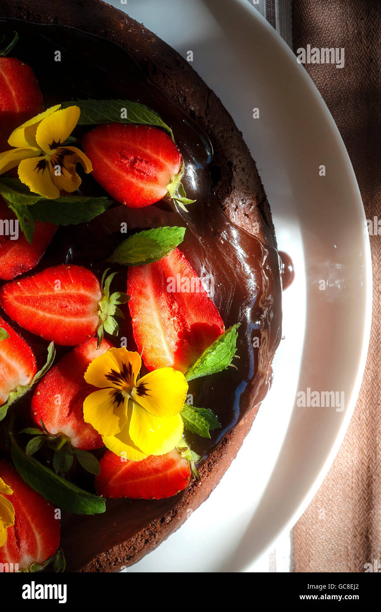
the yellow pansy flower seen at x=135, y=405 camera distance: 21.6 cm.
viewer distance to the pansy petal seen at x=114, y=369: 21.6 cm.
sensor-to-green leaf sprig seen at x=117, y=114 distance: 22.7 cm.
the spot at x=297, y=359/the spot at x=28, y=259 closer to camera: The spot at x=28, y=259.
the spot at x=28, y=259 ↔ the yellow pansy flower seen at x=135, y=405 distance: 6.6 cm.
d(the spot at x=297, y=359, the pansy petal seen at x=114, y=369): 11.0 cm.
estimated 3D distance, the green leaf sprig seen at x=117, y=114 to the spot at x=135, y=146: 1.3 cm.
